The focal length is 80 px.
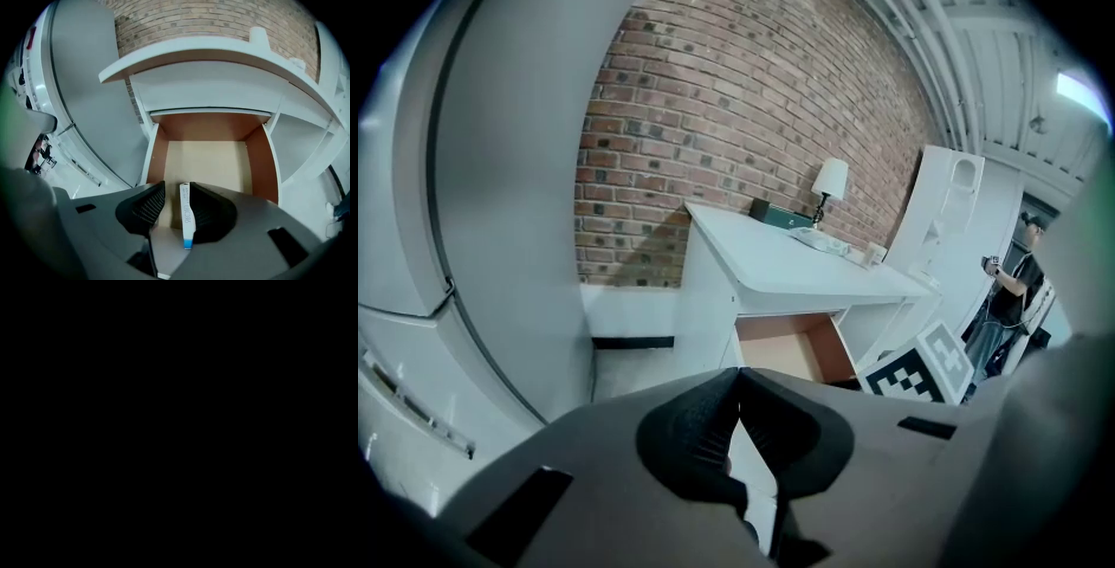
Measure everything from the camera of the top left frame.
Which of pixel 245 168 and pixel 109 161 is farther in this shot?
pixel 109 161

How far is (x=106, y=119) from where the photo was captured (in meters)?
0.431

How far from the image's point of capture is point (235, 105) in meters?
0.127

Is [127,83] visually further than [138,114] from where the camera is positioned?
No

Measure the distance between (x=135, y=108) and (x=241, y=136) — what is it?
2.843ft

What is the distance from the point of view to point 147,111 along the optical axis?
0.585 feet

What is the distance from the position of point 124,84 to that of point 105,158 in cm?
59.7

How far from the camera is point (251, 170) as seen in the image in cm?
19.8

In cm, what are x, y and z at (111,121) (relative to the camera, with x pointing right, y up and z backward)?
(-44.4, 12.7, -47.7)

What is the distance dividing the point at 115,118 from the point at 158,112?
52.7cm

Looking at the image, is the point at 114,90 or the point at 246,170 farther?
the point at 114,90

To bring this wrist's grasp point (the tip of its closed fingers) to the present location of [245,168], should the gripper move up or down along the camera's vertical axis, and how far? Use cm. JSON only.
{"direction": "down", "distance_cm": 4.2}

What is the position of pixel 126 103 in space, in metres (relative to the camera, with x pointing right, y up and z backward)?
(-0.428, 0.314, -0.614)

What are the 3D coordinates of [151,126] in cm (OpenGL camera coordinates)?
(-6.5, 3.6, -21.1)

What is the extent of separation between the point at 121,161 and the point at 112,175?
124 mm

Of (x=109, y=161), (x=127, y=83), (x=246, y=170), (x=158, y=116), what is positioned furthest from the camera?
(x=127, y=83)

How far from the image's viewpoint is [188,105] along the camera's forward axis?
14.9cm

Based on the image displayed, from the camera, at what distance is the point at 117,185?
0.518 metres

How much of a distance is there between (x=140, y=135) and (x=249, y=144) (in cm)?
88.6

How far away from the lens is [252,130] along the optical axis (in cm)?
18.3

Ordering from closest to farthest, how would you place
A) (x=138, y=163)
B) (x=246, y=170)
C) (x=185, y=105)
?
(x=185, y=105) → (x=246, y=170) → (x=138, y=163)

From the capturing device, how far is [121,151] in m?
0.566

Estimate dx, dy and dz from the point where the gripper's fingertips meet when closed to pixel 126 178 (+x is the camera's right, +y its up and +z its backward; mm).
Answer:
(-411, -272, -498)

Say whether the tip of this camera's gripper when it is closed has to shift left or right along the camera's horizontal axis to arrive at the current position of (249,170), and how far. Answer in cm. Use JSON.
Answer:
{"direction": "right", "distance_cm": 25.1}

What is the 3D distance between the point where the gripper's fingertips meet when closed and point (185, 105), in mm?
129

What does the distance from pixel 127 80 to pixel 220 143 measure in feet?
2.840

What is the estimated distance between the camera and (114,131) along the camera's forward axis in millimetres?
500
